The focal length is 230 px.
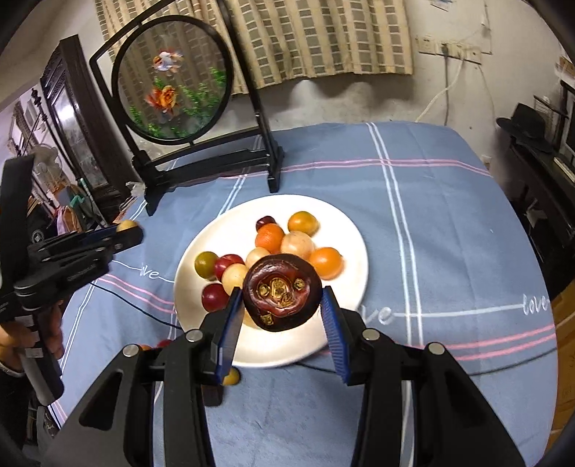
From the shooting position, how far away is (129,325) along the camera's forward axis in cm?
28.3

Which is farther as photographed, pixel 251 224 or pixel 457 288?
pixel 251 224

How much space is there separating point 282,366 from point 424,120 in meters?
1.081

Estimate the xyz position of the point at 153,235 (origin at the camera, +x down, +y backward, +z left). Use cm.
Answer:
(0.3, -43.1, 29.1)

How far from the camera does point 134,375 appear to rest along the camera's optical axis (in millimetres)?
48

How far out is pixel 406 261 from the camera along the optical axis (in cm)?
24.9

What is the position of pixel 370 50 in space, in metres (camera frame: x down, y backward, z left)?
(-0.652, -0.565, -0.299)

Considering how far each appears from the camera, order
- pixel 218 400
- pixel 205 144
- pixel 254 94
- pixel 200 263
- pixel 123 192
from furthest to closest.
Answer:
1. pixel 123 192
2. pixel 205 144
3. pixel 254 94
4. pixel 200 263
5. pixel 218 400

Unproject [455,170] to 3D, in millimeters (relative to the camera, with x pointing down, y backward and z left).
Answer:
(-118, -321, -312)

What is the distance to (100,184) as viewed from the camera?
1273 millimetres

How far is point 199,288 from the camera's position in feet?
0.969

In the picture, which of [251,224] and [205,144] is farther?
[205,144]

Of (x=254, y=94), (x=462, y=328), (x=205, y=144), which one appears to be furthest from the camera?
(x=205, y=144)

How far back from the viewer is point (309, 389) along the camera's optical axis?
7.35 inches

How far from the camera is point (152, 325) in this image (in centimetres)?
27.9

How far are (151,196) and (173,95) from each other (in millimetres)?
271

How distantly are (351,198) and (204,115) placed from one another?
33.0 centimetres

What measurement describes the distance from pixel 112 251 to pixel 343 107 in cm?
105.2

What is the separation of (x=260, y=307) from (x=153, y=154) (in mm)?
1507

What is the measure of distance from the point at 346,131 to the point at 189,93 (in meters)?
0.365

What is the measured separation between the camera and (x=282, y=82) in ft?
2.652

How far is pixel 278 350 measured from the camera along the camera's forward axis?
215mm

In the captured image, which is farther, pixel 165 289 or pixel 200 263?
pixel 165 289
